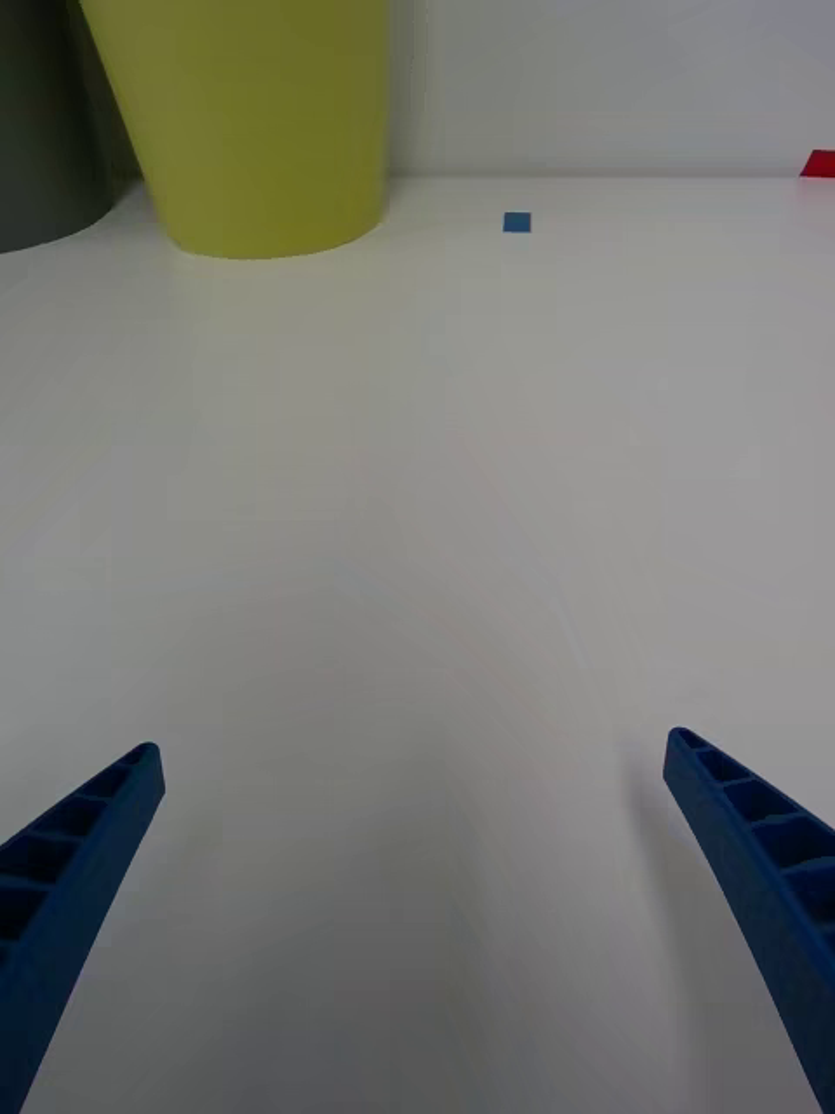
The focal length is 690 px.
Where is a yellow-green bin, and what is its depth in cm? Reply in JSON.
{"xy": [235, 129], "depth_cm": 38.1}
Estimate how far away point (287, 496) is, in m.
0.27
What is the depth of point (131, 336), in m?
0.36
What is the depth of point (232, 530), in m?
0.25
